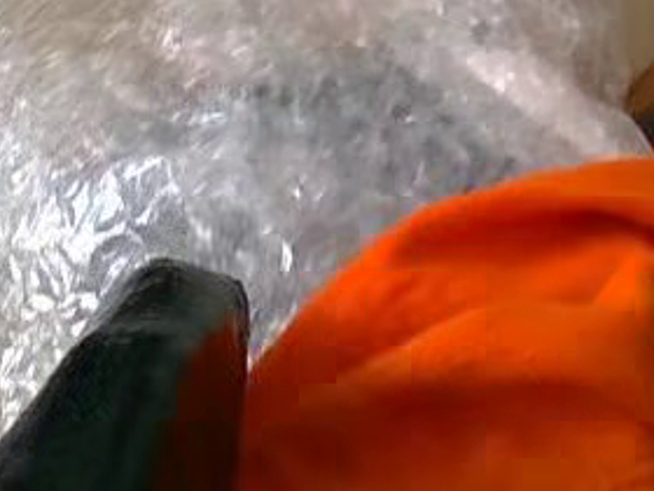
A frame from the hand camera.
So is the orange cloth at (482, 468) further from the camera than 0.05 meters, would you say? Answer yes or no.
yes

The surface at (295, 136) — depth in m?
0.149 meters

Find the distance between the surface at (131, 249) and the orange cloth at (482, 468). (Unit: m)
0.072 meters

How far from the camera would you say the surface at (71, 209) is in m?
0.152 meters

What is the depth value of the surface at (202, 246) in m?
0.141 meters

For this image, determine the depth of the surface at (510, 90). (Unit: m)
0.165 meters

